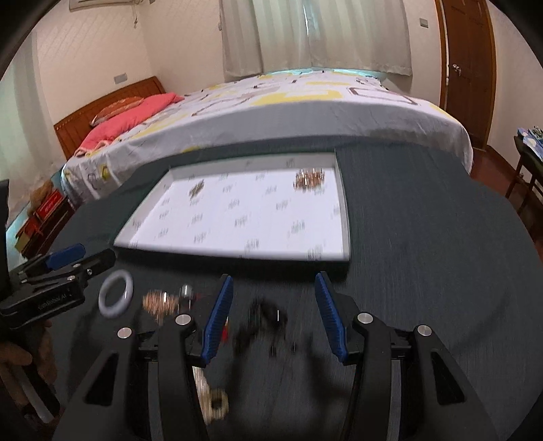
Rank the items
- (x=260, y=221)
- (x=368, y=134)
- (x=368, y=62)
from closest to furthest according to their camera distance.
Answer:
(x=260, y=221) → (x=368, y=134) → (x=368, y=62)

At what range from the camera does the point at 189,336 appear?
0.220 feet

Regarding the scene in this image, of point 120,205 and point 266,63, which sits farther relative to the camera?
point 266,63

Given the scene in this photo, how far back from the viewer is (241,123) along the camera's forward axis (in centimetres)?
51.9

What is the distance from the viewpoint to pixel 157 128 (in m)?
0.656

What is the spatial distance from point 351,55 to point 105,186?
1.915m

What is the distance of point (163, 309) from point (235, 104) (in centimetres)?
63.6

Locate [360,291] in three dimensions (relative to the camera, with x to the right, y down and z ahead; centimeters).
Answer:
(8.4, 6.7, 17.5)

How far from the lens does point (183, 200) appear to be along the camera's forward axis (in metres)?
0.340

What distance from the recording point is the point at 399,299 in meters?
0.159

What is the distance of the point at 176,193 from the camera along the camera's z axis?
1.186 ft

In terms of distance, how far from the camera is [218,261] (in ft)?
0.660

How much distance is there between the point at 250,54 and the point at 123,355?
203.6 cm

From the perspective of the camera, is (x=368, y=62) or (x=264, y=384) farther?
(x=368, y=62)

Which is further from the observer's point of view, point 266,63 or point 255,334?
point 266,63

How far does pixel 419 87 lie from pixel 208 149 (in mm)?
1973

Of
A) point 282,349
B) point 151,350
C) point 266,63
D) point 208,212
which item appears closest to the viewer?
point 151,350

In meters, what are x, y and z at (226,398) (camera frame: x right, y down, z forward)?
(-0.037, 0.144, 0.120)

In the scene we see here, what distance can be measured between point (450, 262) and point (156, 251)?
1.123ft

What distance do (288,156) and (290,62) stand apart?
1.632 metres

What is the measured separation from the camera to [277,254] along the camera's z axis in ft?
0.736

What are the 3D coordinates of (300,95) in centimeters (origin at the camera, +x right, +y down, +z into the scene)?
(8.4, -36.7, 52.8)

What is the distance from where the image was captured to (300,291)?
18.8 cm
